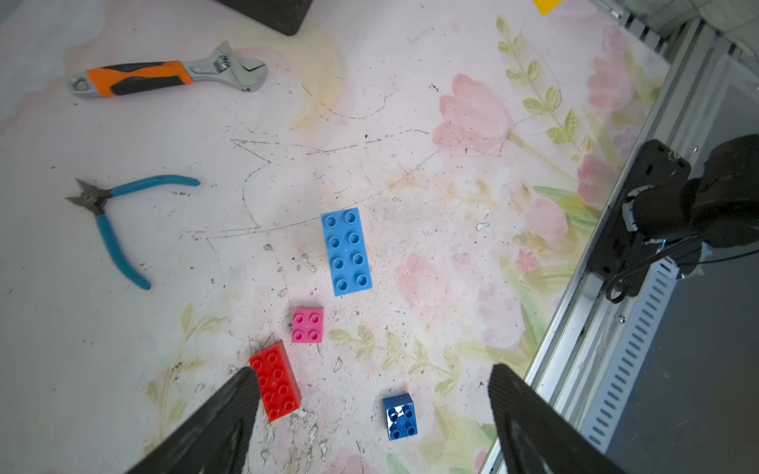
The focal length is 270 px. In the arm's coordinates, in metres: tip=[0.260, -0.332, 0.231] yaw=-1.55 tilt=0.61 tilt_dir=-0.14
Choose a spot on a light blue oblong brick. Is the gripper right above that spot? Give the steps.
Light blue oblong brick: pixel (346, 250)
Where the gripper would land: (354, 303)
Gap right in the image ≈ -0.010 m
Gap up in the image ≈ 0.051 m
Image right, in the arm's axes = (cos(yaw), sin(yaw)) = (cos(-1.55), sin(-1.55)) = (0.021, -1.000)
Image up, in the arm's axes = (-sin(yaw), cos(yaw)) = (1.000, 0.021)
Move = gap right * image right + gap up * image up = -0.010 * (0.021, -1.000) + 0.051 * (1.000, 0.021) = (0.051, 0.011) m
New position = tip + move = (0.260, -0.332) + (0.051, 0.011) = (0.311, -0.321) m
Length of the move = sqrt(0.051^2 + 0.011^2) = 0.052 m
Lined up (within 0.02 m)? 0.052 >= 0.02, so no
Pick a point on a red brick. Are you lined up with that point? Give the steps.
Red brick: pixel (275, 379)
Where the gripper would land: (354, 303)
Gap right in the image ≈ -0.081 m
Gap up in the image ≈ -0.067 m
Image right, in the arm's axes = (cos(yaw), sin(yaw)) = (cos(-1.55), sin(-1.55)) = (0.021, -1.000)
Image up, in the arm's axes = (-sin(yaw), cos(yaw)) = (1.000, 0.021)
Move = gap right * image right + gap up * image up = -0.081 * (0.021, -1.000) + (-0.067) * (1.000, 0.021) = (-0.069, 0.080) m
New position = tip + move = (0.260, -0.332) + (-0.069, 0.080) = (0.191, -0.252) m
Length of the move = sqrt((-0.069)^2 + 0.080^2) = 0.106 m
Lined up (within 0.02 m)? 0.106 >= 0.02, so no
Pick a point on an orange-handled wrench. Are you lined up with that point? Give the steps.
Orange-handled wrench: pixel (164, 78)
Where the gripper would land: (354, 303)
Gap right in the image ≈ -0.208 m
Gap up in the image ≈ 0.230 m
Image right, in the arm's axes = (cos(yaw), sin(yaw)) = (cos(-1.55), sin(-1.55)) = (0.021, -1.000)
Image up, in the arm's axes = (-sin(yaw), cos(yaw)) = (1.000, 0.021)
Move = gap right * image right + gap up * image up = -0.208 * (0.021, -1.000) + 0.230 * (1.000, 0.021) = (0.226, 0.213) m
New position = tip + move = (0.260, -0.332) + (0.226, 0.213) = (0.486, -0.119) m
Length of the move = sqrt(0.226^2 + 0.213^2) = 0.311 m
Lined up (within 0.02 m)? 0.311 >= 0.02, so no
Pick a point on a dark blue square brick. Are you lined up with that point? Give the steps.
Dark blue square brick: pixel (400, 417)
Where the gripper would land: (354, 303)
Gap right in the image ≈ 0.049 m
Gap up in the image ≈ -0.110 m
Image right, in the arm's axes = (cos(yaw), sin(yaw)) = (cos(-1.55), sin(-1.55)) = (0.021, -1.000)
Image up, in the arm's axes = (-sin(yaw), cos(yaw)) = (1.000, 0.021)
Move = gap right * image right + gap up * image up = 0.049 * (0.021, -1.000) + (-0.110) * (1.000, 0.021) = (-0.109, -0.051) m
New position = tip + move = (0.260, -0.332) + (-0.109, -0.051) = (0.151, -0.383) m
Length of the move = sqrt((-0.109)^2 + (-0.051)^2) = 0.120 m
Lined up (within 0.02 m)? 0.120 >= 0.02, so no
